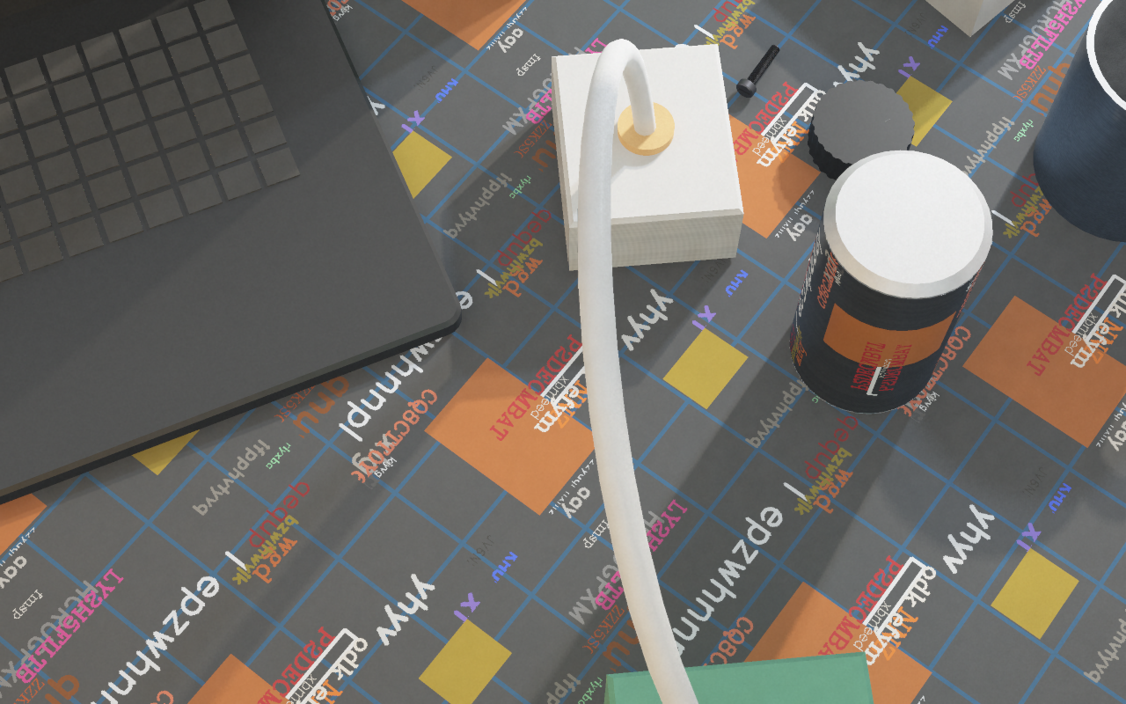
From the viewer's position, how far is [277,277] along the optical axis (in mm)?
799

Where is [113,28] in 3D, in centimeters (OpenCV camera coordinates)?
(-21.8, -15.7, 85.6)

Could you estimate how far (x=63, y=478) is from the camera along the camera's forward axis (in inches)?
30.14

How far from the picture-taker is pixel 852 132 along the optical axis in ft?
2.70

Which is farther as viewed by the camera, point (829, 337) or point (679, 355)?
point (679, 355)

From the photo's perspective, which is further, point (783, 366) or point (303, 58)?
point (303, 58)

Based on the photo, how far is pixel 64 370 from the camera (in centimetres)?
77.9

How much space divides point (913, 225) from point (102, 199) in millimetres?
373

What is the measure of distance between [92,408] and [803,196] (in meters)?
0.34

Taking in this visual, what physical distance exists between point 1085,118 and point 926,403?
0.14m

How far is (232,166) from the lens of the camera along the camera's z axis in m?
0.82

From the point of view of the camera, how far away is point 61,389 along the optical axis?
2.544 feet

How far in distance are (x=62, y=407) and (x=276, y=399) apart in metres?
0.09

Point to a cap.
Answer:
[858, 125]

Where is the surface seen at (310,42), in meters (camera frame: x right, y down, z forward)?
(-0.122, -0.150, 0.853)

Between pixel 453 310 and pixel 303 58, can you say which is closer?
pixel 453 310

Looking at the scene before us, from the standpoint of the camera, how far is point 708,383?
2.592ft

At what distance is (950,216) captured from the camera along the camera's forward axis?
686 millimetres
